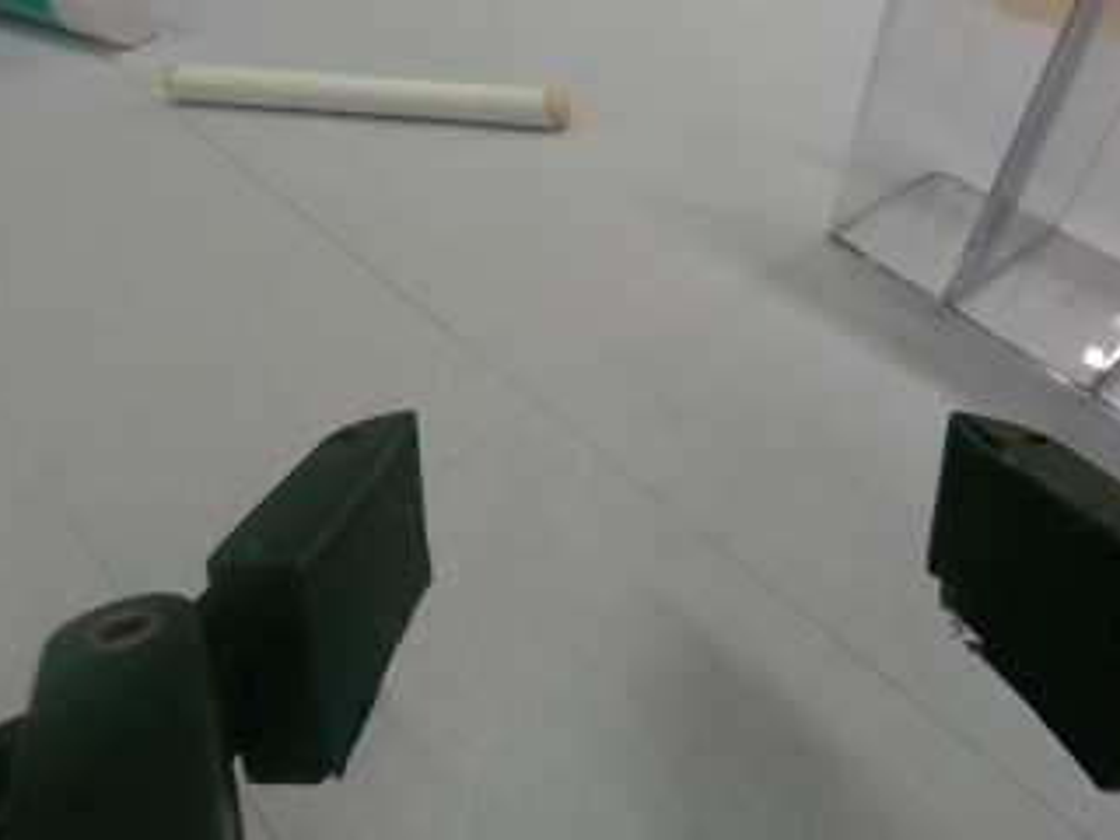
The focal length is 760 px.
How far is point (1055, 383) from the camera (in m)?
0.19
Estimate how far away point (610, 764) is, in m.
0.13
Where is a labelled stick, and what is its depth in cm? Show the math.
Location: (218, 85)
Opposite edges: (165, 80), (567, 110)
Apparent span = sqrt((567 - 165)^2 + (110 - 80)^2) = 403 px
Physical span ≈ 14.5 cm
Distance = focal length * physical span / apparent span = 760 * 14.5 / 403 = 27.3 cm
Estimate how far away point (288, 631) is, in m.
0.07
